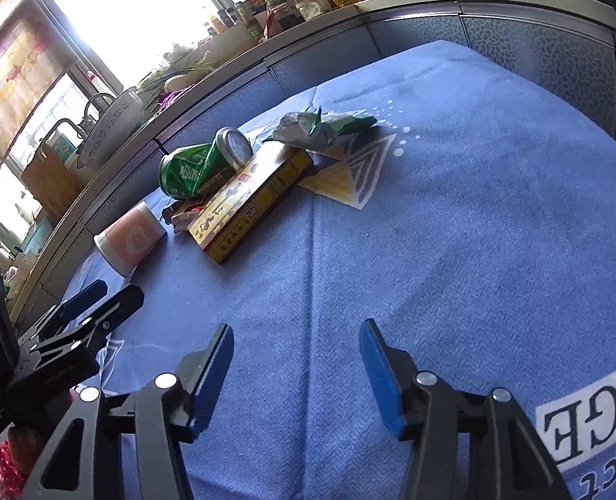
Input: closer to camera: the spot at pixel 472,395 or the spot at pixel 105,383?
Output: It's the spot at pixel 472,395.
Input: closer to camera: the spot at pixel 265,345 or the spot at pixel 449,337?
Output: It's the spot at pixel 449,337.
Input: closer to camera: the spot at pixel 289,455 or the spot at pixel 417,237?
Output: It's the spot at pixel 289,455.
